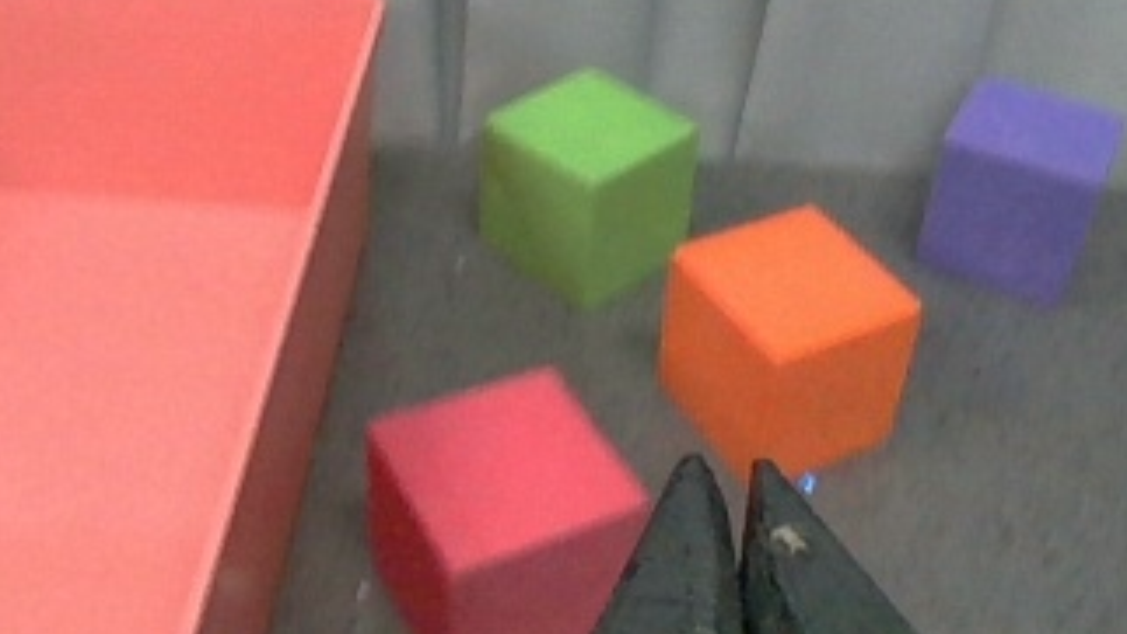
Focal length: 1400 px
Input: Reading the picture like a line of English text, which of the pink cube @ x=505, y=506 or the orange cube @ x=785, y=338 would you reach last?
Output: the orange cube
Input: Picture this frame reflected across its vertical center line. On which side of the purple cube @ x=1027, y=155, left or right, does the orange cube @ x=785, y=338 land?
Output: right
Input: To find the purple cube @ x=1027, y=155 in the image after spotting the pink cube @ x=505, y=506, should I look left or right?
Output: right
